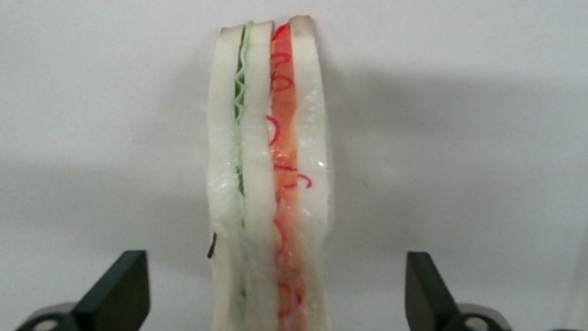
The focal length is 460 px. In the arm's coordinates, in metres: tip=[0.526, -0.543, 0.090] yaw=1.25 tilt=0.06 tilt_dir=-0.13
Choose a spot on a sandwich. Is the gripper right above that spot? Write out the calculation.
Sandwich: at (270, 201)
Where the gripper would land: (283, 232)
Offset right in the image ≈ -0.005 m
Offset up in the image ≈ 0.013 m
Image right, in the arm's axes = (cos(yaw), sin(yaw)) = (cos(1.25), sin(1.25)) = (0.315, 0.949)
Image up, in the arm's axes = (-sin(yaw), cos(yaw)) = (-0.949, 0.315)
Move = offset right * image right + offset up * image up = -0.005 * (0.315, 0.949) + 0.013 * (-0.949, 0.315) = (-0.014, -0.001) m
New position = tip + move = (0.526, -0.543) + (-0.014, -0.001) = (0.512, -0.544) m
Distance to move = sqrt((-0.014)^2 + (-0.001)^2) = 0.014 m
Lined up (within 0.02 m)? 0.014 < 0.02, so yes
